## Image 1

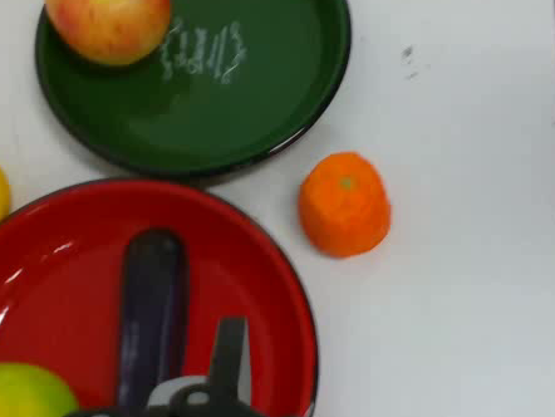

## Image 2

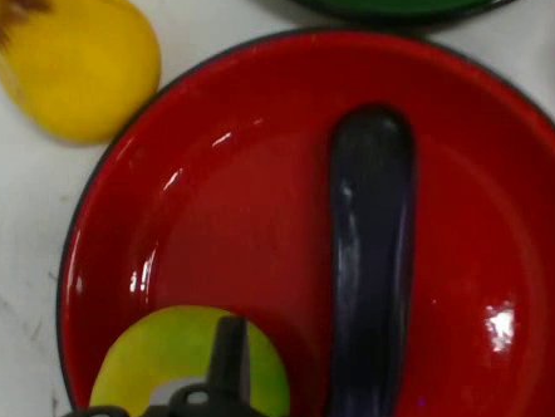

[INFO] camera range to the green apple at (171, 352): 11.1 inches.
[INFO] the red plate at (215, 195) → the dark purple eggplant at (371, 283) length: 3.7 inches.
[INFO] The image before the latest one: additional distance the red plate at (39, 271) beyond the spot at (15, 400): 3.7 inches.
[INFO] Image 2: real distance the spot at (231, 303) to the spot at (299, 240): 1.7 inches.
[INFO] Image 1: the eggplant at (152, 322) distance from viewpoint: 17.1 inches.
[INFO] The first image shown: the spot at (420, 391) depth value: 17.8 inches.
